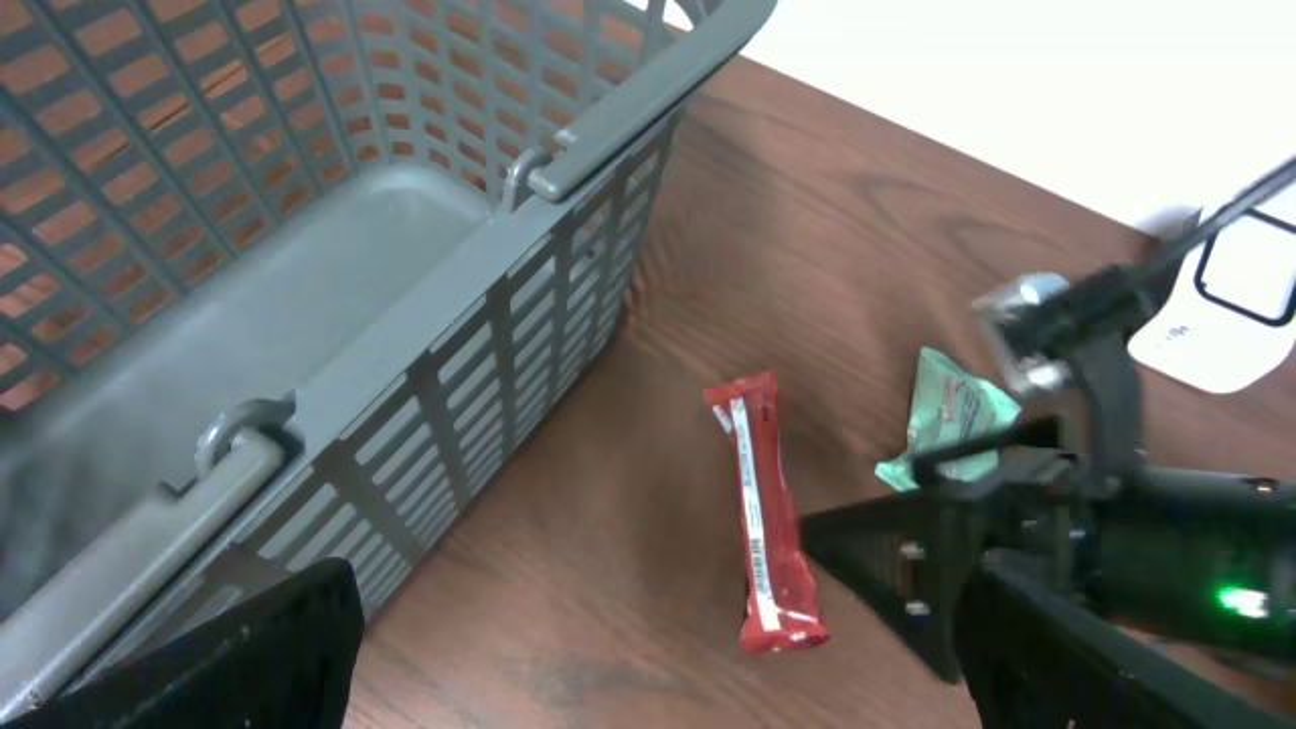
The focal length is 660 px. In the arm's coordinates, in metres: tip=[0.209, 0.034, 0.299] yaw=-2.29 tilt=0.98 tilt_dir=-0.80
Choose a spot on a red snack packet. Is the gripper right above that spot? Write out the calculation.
Red snack packet: pixel (780, 626)
Going straight down, the gripper lands at: (579, 699)
Offset right in the picture ≈ 0.112 m
Offset up in the picture ≈ 0.038 m
Picture right, in the arm's axes = (cos(yaw), sin(yaw)) = (cos(-2.29), sin(-2.29)) = (-0.659, -0.752)
Picture up, in the arm's axes = (-sin(yaw), cos(yaw)) = (0.752, -0.659)
Move = offset right × picture right + offset up × picture up = 0.112 × (-0.659, -0.752) + 0.038 × (0.752, -0.659) = (-0.045, -0.109) m
Goal = tip + move = (0.209, 0.034) + (-0.045, -0.109) = (0.164, -0.075) m
Length of the move = √((-0.045)² + (-0.109)²) = 0.118 m
Lined up (within 0.02 m)? 0.118 ≥ 0.02, so no
